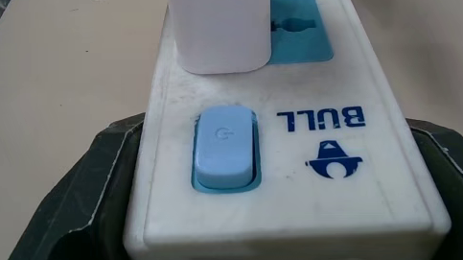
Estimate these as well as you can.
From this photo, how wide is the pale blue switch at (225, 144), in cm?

1.1

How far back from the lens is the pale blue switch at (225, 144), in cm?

7.1

